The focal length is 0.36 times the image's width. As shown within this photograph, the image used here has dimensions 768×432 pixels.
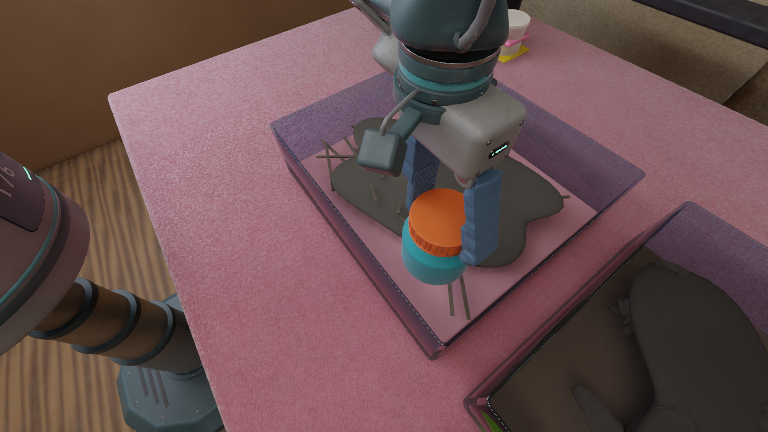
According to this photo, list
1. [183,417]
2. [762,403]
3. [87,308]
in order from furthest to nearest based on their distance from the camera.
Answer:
1. [183,417]
2. [87,308]
3. [762,403]

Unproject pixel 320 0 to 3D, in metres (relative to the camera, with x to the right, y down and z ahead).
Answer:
(-0.422, -1.430, 1.989)

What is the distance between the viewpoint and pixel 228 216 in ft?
1.971

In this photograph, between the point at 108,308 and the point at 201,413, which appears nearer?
the point at 108,308

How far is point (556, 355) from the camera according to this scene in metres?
0.433

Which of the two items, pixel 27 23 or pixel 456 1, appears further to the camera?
pixel 27 23

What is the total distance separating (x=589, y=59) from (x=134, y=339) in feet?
4.599

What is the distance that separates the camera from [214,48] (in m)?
1.815

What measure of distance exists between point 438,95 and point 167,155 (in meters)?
0.745

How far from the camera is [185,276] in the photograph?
533 mm

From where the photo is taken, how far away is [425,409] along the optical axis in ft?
1.371

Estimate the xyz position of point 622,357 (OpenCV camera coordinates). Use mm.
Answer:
(342, 203, 429)

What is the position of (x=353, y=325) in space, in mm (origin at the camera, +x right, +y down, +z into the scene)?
(-49, 176, 481)

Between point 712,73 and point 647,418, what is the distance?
145.7 centimetres

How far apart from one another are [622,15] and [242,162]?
5.359 ft

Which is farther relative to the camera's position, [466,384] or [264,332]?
[264,332]

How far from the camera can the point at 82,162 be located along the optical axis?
5.724 feet

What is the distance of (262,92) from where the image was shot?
81.8 centimetres

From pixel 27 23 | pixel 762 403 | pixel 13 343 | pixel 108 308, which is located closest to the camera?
pixel 762 403

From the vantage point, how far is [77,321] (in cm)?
58.0

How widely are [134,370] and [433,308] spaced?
106.4 centimetres

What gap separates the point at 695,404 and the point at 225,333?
2.070 feet

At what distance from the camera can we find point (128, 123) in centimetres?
76.2
